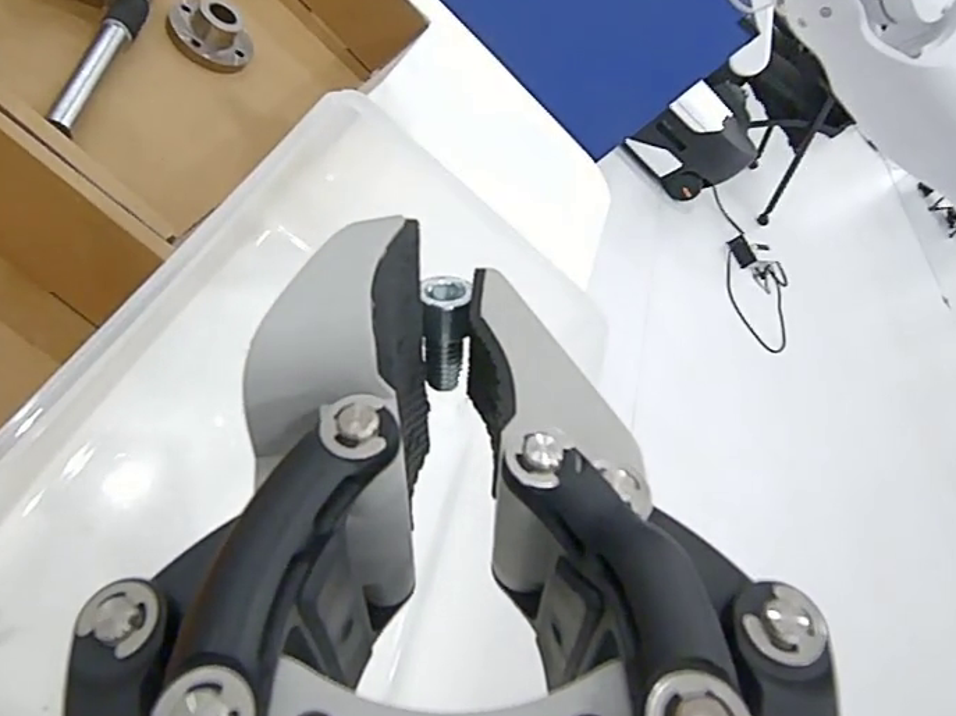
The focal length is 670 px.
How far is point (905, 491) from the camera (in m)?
2.621
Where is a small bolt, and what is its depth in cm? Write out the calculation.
Position in the image: (447, 346)
Opposite edges: (445, 275), (445, 391)
Apparent size = 391 − 275 = 116 px
Real size ≈ 2.2 cm
Depth = focal length × real size ÷ apparent size = 670 × 2.2 ÷ 116 = 12.7 cm
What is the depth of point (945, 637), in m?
2.237
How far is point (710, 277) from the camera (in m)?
2.498
